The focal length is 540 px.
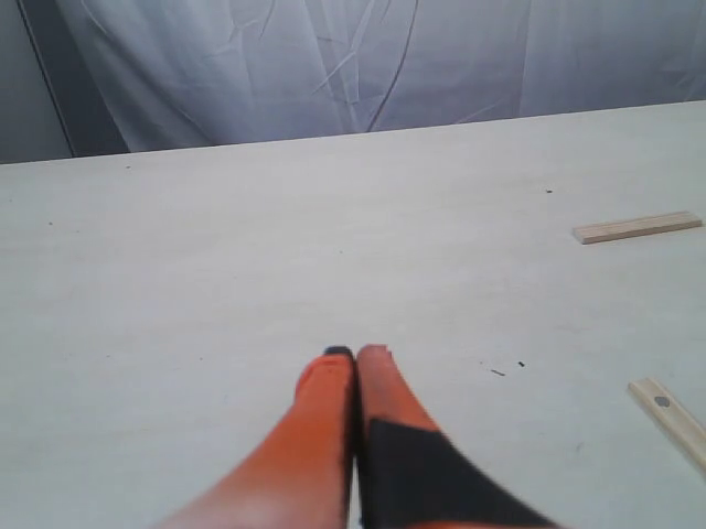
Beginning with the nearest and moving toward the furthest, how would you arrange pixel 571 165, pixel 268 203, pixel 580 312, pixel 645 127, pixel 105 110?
1. pixel 580 312
2. pixel 268 203
3. pixel 571 165
4. pixel 645 127
5. pixel 105 110

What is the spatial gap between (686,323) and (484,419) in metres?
0.17

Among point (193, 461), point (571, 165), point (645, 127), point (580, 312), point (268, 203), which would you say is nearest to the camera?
point (193, 461)

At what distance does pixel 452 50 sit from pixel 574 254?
433 mm

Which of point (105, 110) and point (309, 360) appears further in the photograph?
point (105, 110)

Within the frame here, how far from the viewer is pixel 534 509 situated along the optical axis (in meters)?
0.27

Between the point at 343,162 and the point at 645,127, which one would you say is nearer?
the point at 343,162

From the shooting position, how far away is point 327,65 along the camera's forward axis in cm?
77.4

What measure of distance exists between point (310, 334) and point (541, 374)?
0.15 metres

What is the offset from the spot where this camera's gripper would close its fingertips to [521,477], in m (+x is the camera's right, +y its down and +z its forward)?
(0.087, 0.093, 0.168)

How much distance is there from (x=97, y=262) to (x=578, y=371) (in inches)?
15.27

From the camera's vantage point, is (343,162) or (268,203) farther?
(343,162)

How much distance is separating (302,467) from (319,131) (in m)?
0.79

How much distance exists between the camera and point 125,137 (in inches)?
36.79

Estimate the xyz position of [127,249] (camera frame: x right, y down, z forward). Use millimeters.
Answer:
(-199, 8, 485)

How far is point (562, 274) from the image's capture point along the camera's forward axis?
429mm

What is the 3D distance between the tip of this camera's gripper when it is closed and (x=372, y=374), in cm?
2.0

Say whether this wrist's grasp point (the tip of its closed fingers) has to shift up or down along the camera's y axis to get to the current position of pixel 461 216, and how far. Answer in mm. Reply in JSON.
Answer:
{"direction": "up", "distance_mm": 54}

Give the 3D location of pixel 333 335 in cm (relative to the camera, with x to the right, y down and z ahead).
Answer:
(-1.3, 6.7, 38.1)

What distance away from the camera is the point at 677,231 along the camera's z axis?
0.47 m

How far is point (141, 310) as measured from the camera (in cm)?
41.4

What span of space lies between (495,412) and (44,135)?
88.3 cm

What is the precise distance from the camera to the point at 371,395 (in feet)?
0.31

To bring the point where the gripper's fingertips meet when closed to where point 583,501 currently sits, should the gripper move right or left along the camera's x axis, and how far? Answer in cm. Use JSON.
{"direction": "right", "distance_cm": 11.4}

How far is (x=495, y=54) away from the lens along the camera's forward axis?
78.8 cm

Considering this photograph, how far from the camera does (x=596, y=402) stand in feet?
1.07

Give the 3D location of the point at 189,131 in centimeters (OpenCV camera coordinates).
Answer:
(-26.3, -17.6, 88.1)
